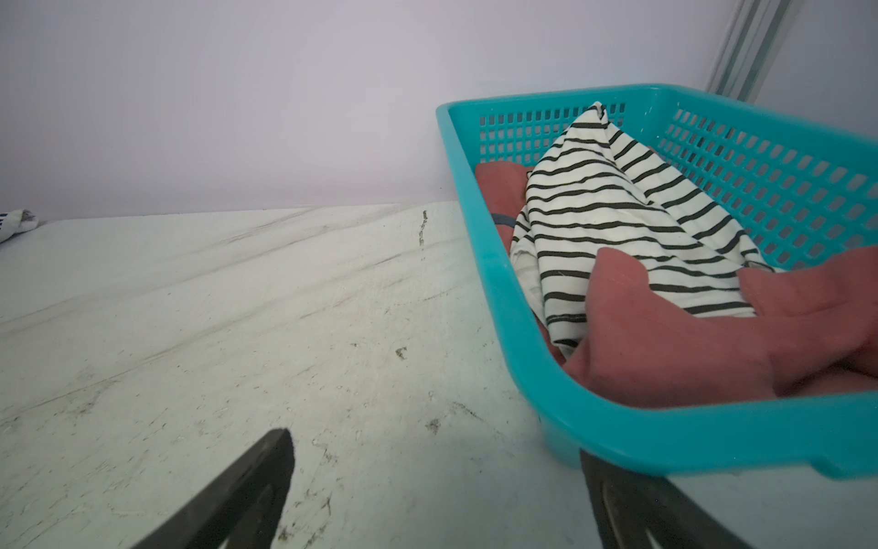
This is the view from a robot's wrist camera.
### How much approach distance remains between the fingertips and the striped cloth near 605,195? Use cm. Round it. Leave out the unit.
21

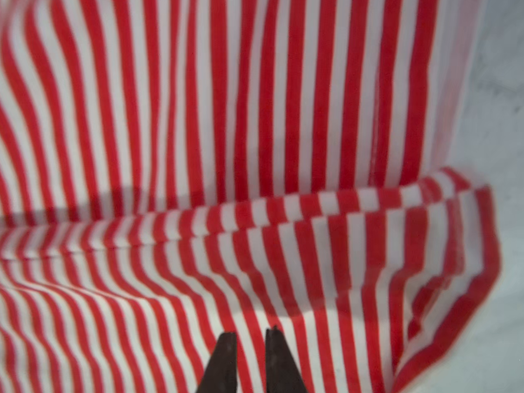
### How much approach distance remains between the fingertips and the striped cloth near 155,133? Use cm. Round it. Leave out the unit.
3

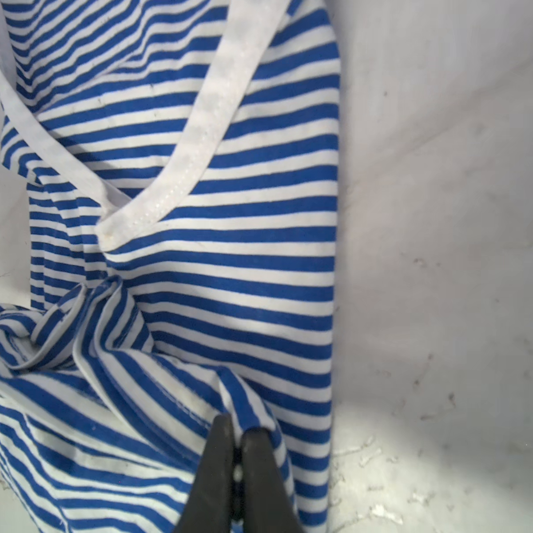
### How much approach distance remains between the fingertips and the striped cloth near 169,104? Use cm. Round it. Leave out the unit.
8

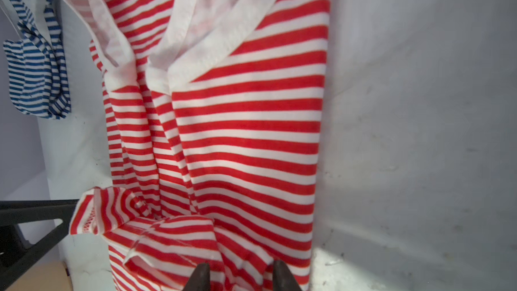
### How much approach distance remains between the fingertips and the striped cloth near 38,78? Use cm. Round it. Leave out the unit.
26

